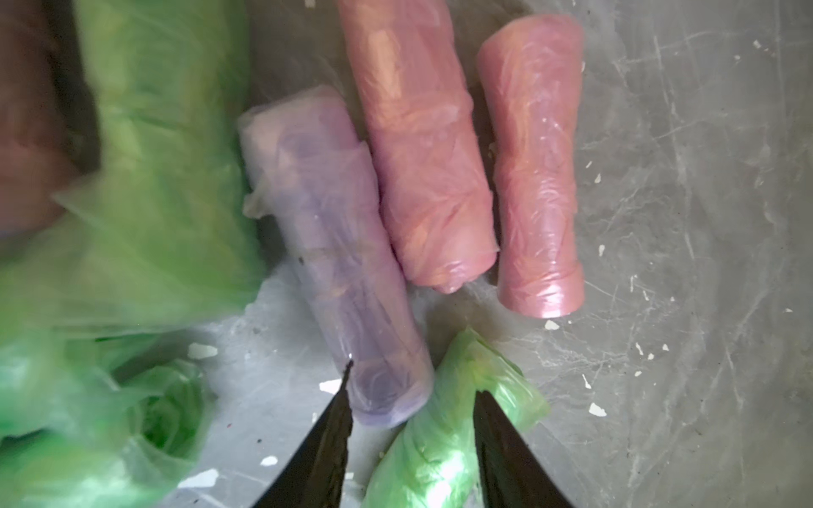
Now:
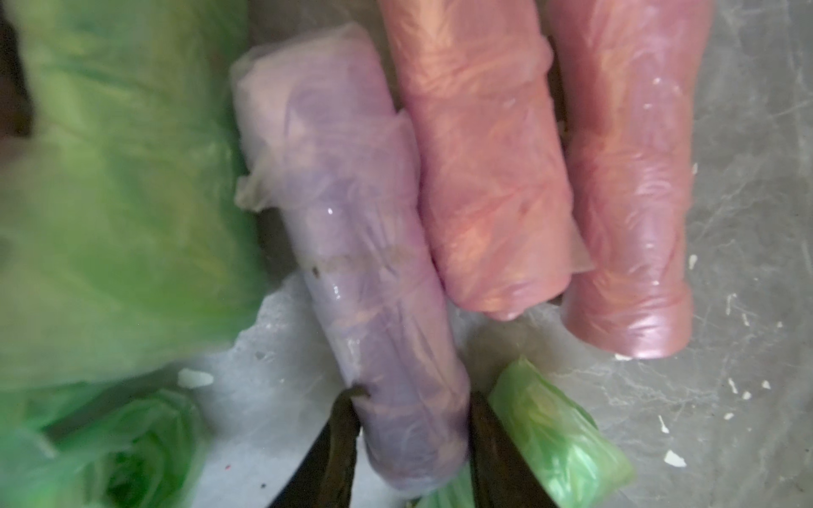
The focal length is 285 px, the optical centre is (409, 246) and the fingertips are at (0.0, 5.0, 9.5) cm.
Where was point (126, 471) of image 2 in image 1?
[150, 422]
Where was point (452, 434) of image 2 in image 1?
[409, 382]
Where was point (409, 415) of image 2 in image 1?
[373, 366]
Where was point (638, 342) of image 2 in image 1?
[544, 306]
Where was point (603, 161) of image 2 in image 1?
[514, 175]
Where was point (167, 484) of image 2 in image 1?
[182, 435]
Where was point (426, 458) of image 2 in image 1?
[388, 399]
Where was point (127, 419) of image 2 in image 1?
[152, 380]
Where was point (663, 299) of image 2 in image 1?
[558, 273]
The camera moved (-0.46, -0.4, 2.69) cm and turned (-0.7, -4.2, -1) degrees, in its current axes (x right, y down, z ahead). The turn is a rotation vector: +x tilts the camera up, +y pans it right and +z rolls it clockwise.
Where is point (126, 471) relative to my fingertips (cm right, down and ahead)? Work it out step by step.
In image 1: (150, 422)
Lens distortion: small
Corrected for the turn = (150, 422) rotated by (0.7, 4.2, 1) degrees = (185, 403)
Shift in y = 403 - 471 = -68 px
Pixels from centre = 403 - 246 = 157 px
Depth = (focal length * move down - pixels from centre * move ahead) / shift = (285 * (-0.4) - 157 * 2.69) / (-68) = (-114 - 422.33) / (-68) = -536.33 / (-68) = 7.9 cm
Right of the camera: about -7.8 cm
Down from the camera: about 5.8 cm
From the fingertips = (right, down, depth) - fingertips = (-7.8, 5.8, 7.9) - (0.0, 5.0, 9.5) = (-7.8, 0.8, -1.6) cm
Between the fingers? no
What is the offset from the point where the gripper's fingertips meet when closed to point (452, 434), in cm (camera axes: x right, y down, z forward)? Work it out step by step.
In image 1: (409, 382)
Lens distortion: small
Corrected for the turn = (409, 382) rotated by (0.7, 4.2, 1) degrees = (428, 378)
Shift in y = 378 - 434 = -56 px
Pixels from centre = 378 - 246 = 132 px
Depth = (focal length * move down - pixels from centre * move ahead) / shift = (285 * (-0.4) - 132 * 2.69) / (-56) = (-114 - 355.08) / (-56) = -469.08 / (-56) = 8.4 cm
Right of the camera: about 1.3 cm
Down from the camera: about 5.2 cm
From the fingertips = (right, down, depth) - fingertips = (1.3, 5.2, 8.4) - (0.0, 5.0, 9.5) = (1.3, 0.2, -1.1) cm
Between the fingers? yes
